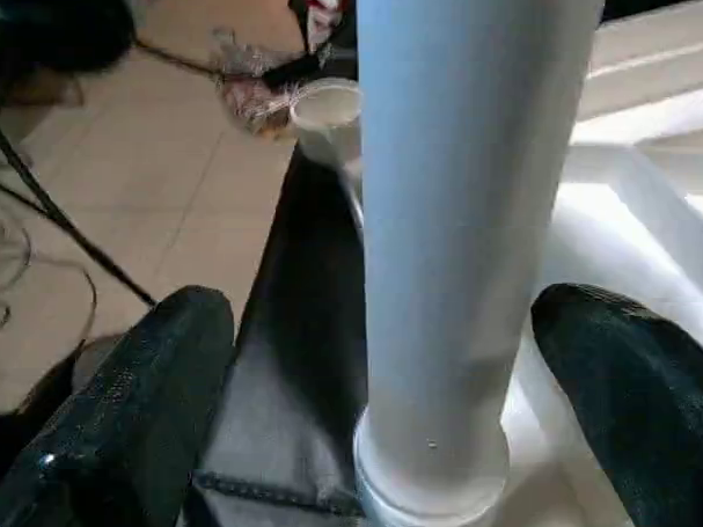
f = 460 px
* **true distance the spot at pixel (702, 74) to the spot at pixel (58, 431):** 35 centimeters
* **true distance the spot at pixel (236, 368) to the spot at pixel (587, 216):** 21 centimeters
* **true distance the spot at pixel (187, 410) to the spot at pixel (548, 422):** 17 centimeters
* **extra depth of the spot at pixel (613, 216) over the spot at pixel (187, 410):** 18 centimeters
* **the spot at pixel (548, 422) depth (from camera):** 20 centimeters
* **the spot at pixel (587, 216) camera distance:** 26 centimeters
* **the spot at pixel (702, 74) distance from lens:** 27 centimeters
* **the spot at pixel (236, 368) compared to the spot at pixel (58, 431), nearer:** the spot at pixel (58, 431)
